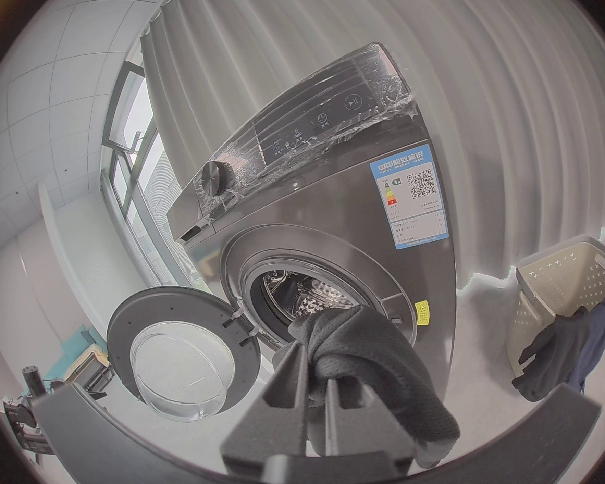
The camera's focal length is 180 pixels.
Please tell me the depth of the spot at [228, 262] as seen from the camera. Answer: 0.384 meters or so.
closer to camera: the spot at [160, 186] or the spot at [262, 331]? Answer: The spot at [262, 331] is nearer.
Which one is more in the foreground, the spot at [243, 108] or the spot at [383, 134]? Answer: It's the spot at [383, 134].
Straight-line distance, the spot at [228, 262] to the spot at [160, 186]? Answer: ~2.147 meters
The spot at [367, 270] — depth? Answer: Close to 0.241 meters.
